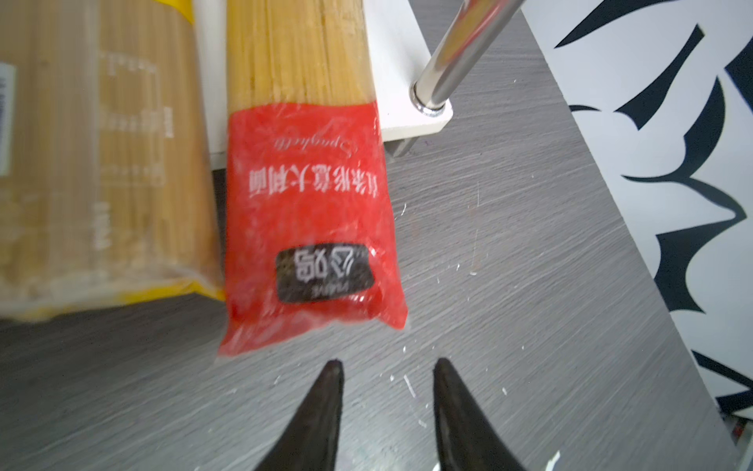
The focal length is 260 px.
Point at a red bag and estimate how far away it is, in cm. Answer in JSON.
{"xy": [312, 272], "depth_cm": 10.3}
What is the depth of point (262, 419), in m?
0.17
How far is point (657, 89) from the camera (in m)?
0.36
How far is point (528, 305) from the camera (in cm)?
27.0
